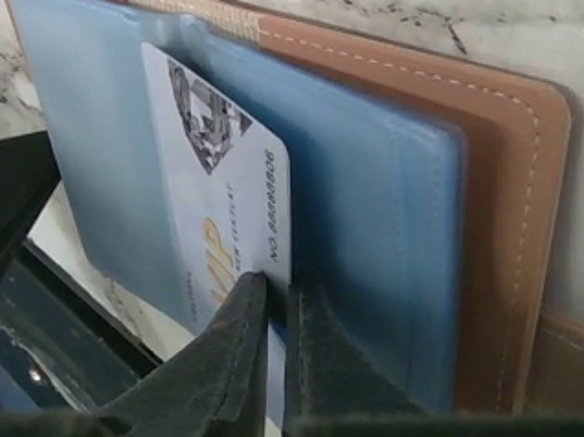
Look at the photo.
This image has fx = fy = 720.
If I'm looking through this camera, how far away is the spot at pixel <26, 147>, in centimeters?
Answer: 21.6 centimeters
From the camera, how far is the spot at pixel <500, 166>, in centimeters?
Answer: 10.9 centimeters
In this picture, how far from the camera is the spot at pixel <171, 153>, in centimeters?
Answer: 16.2 centimeters
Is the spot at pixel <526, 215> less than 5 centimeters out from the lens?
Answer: No
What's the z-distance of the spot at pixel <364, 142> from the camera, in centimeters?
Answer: 11.9 centimeters
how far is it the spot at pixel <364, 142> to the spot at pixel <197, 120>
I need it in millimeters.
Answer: 42 millimeters
